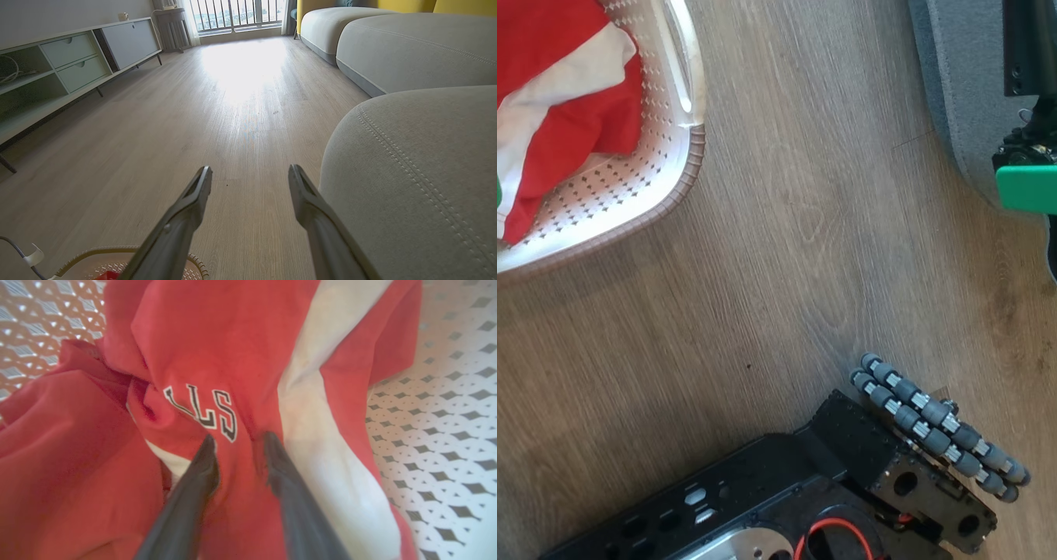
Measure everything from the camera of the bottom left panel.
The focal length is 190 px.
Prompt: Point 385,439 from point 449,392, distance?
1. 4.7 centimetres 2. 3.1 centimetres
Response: 1. 4.7 centimetres

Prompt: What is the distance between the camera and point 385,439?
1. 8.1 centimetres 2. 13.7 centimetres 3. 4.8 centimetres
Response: 2. 13.7 centimetres

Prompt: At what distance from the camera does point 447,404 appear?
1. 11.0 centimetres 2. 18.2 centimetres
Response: 1. 11.0 centimetres

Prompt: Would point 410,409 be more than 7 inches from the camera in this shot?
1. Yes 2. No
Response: 2. No

